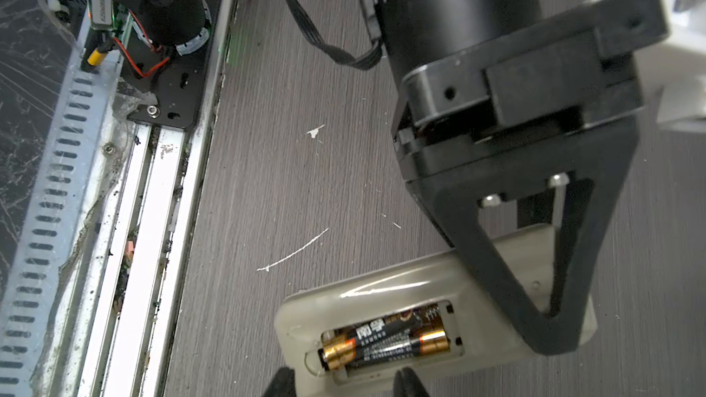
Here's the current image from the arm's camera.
The correct sideways move for the gripper to line up with the remote control at (394, 290) is to the right.
In the image, the sideways direction away from the batteries at (385, 342) for the gripper is left.
